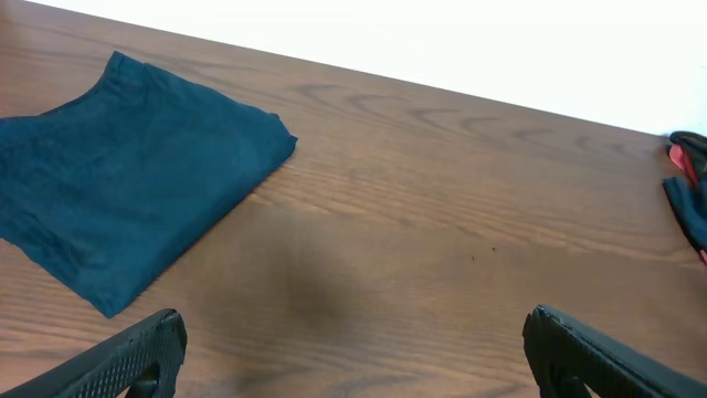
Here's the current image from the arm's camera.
Seen from the camera, which is farther off, the point at (291, 46) or the point at (264, 160)?
the point at (291, 46)
Camera distance of the point at (18, 257)?
around 0.338 m
Determine whether the point at (62, 83) is positioned at a distance of less than 0.3 m from the camera. Yes or no?
no
What is the depth value of the point at (417, 264)?
around 0.428 m
